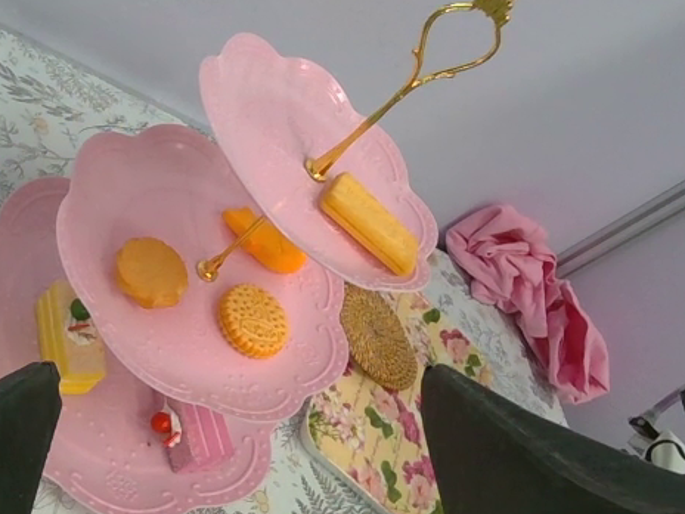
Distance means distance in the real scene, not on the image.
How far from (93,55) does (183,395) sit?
0.417 metres

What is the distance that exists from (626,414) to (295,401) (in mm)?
682

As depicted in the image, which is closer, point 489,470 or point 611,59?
point 489,470

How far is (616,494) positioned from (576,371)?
0.853 metres

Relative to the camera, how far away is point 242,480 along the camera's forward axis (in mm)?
421

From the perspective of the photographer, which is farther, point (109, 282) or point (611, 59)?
point (611, 59)

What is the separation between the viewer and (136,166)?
14.66 inches

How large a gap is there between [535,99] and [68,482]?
634 millimetres

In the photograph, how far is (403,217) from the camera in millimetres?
358

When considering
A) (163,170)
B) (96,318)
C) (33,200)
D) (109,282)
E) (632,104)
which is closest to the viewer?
(96,318)

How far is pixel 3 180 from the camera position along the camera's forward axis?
43.5 centimetres

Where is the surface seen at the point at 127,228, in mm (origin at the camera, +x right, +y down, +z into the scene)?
(-123, -17, 351)

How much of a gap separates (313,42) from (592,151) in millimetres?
406

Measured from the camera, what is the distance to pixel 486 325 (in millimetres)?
871

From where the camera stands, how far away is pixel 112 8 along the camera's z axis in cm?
56.0

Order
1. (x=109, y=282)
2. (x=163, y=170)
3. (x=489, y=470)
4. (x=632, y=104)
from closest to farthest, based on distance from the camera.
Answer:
(x=489, y=470) < (x=109, y=282) < (x=163, y=170) < (x=632, y=104)

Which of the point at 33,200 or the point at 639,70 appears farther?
the point at 639,70

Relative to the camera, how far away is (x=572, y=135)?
817 millimetres

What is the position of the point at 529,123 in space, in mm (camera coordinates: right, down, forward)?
(212, -154, 786)

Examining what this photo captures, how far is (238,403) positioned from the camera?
0.334 meters

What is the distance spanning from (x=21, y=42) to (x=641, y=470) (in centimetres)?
58.5

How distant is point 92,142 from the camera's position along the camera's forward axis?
347 millimetres

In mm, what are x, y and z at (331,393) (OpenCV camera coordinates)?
(-12, 122, 563)
